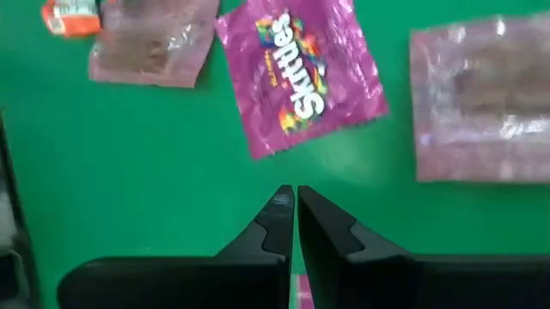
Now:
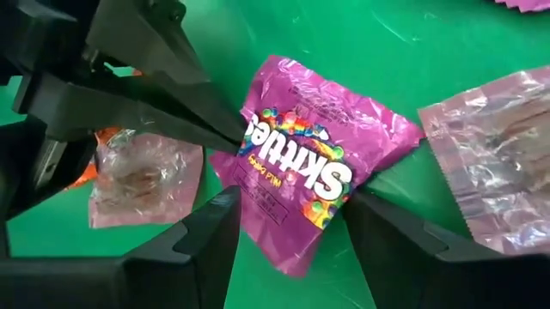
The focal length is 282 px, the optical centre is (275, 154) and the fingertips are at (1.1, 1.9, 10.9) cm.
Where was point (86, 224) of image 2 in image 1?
[86, 75]
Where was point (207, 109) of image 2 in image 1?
out of view
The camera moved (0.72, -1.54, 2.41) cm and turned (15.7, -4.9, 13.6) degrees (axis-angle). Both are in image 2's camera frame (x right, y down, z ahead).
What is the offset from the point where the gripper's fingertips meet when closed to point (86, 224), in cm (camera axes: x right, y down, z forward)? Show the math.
Match in image 1: (86, 75)
Lens distortion: small
Corrected for the turn = (86, 75) rotated by (-15.7, 4.9, -13.6) degrees = (118, 196)
Shift in x = 118 - 86 = 32 px
Pixels from centre = 118 - 275 = -157 px
Depth = (focal length · move right - pixels from centre · move ahead) / shift = (282 · 0.72 - (-157) · 2.41) / 32 = (203.04 - (-378.37)) / 32 = 581.41 / 32 = 18.2 cm
Right of the camera ≈ -12.4 cm
Down from the camera ≈ 4.6 cm
From the fingertips = (right, down, depth) - fingertips = (-12.4, 4.6, 18.2) - (1.1, 1.9, 10.9) = (-13.5, 2.7, 7.3) cm
Between the fingers? no
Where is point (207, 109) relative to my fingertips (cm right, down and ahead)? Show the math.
Match in image 1: out of view, so can't triangulate
Estimated depth ≈ 13.2 cm
Right of the camera = (x - centre x) · depth / focal length = (207 - 275) · 13.2 / 282 = -3.2 cm
Down from the camera = (y - centre y) · depth / focal length = (109 - 154) · 13.2 / 282 = -2.1 cm
From the fingertips = (right, down, depth) - fingertips = (-3.2, -2.1, 13.2) - (1.1, 1.9, 10.9) = (-4.3, -4.0, 2.3) cm
Between the fingers? no
